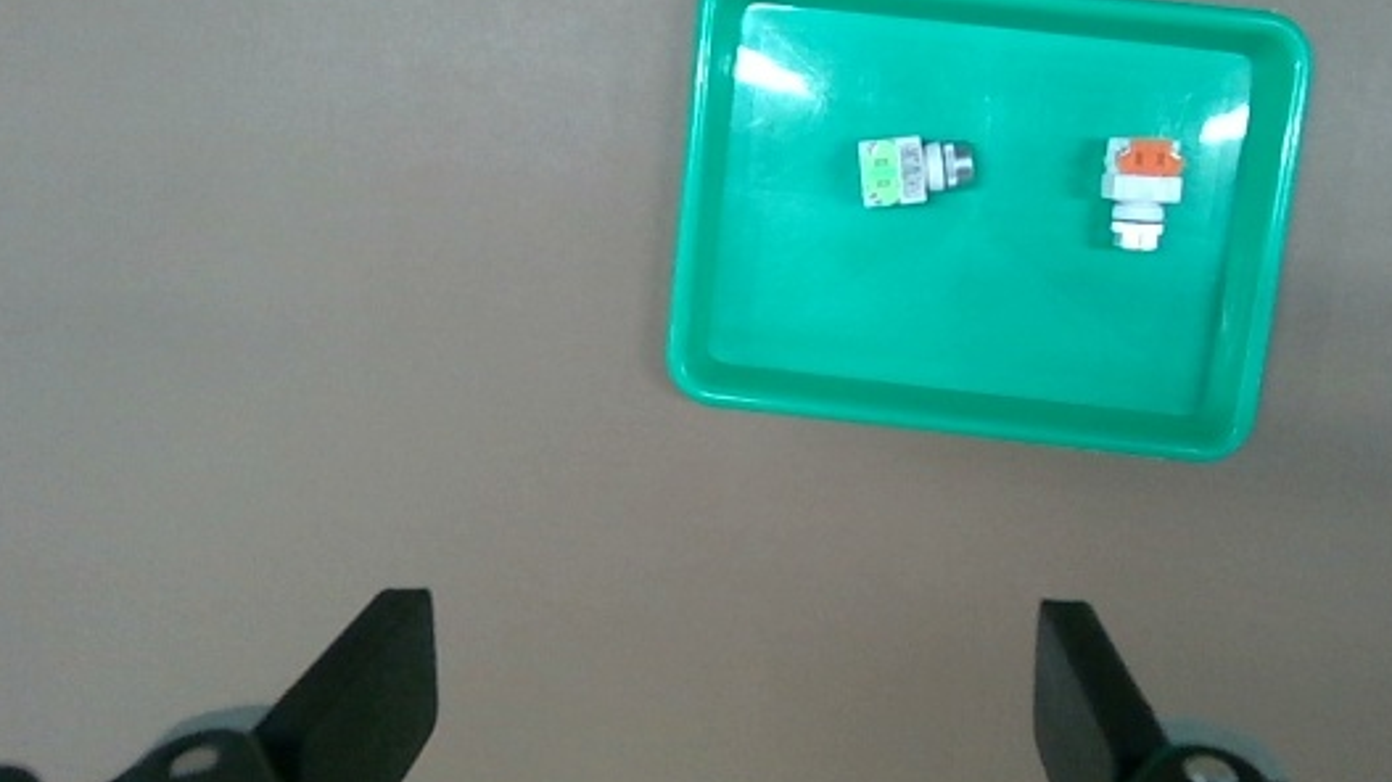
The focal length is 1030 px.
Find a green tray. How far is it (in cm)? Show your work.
Position in the image: (983, 313)
Endpoints: (687, 178), (1283, 241)
Size in pixels = √((1283 - 687)² + (241 - 178)²) = 599 px
Real size ≈ 33.6 cm
Distance from the camera = focal length · real size / size in pixels = 1030 · 33.6 / 599 = 57.8 cm
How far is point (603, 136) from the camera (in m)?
0.599
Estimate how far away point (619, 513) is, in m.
0.627
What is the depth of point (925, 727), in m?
0.637
